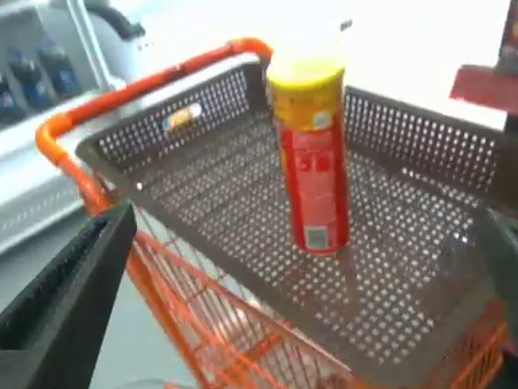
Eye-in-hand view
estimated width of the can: 60 mm
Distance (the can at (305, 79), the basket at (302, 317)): 207 mm
